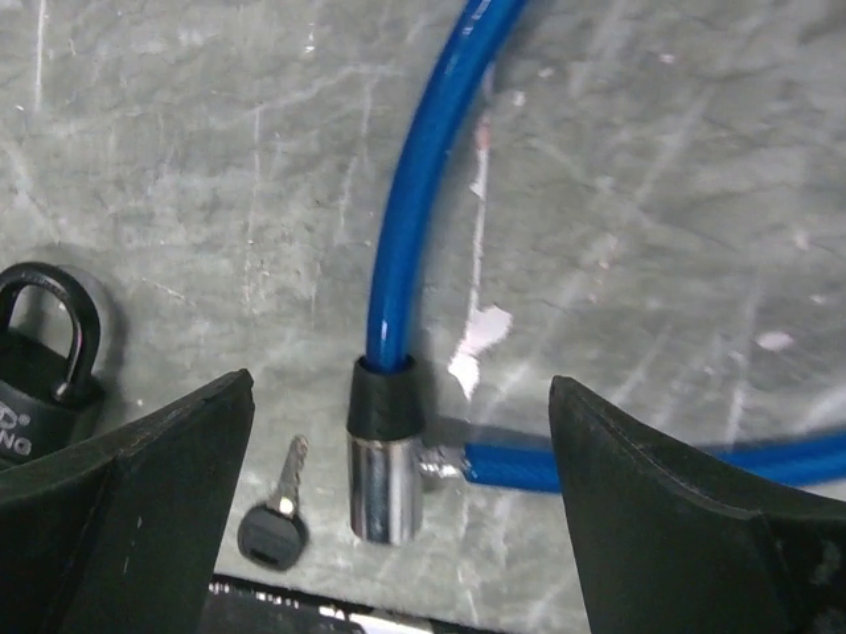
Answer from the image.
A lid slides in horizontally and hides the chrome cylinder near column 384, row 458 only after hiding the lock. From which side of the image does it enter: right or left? left
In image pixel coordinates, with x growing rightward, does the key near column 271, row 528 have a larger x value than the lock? yes
